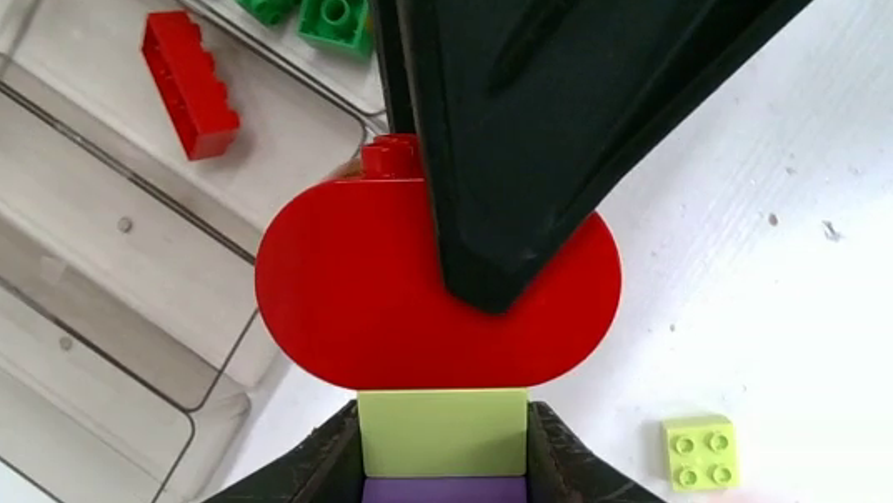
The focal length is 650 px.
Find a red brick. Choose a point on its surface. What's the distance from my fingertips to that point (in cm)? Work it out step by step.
Where the fingertips would meet: pixel (445, 413), depth ≈ 14.9 cm
Red brick: pixel (187, 84), depth ≈ 31.3 cm
Ahead = object depth − fingertip depth = 31.3 − 14.9 = 16.4 cm
Right of the fingertips ≈ -13.1 cm
Down from the fingertips ≈ -14.1 cm
Distance = √(ahead² + right² + down²) = √(16.4² + (-13.1)² + (-14.1)²) = 25.3 cm
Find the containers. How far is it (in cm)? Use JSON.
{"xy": [84, 283], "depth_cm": 36.5}
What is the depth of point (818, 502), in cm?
32.6
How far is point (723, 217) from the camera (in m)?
0.319
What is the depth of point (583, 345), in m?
0.114
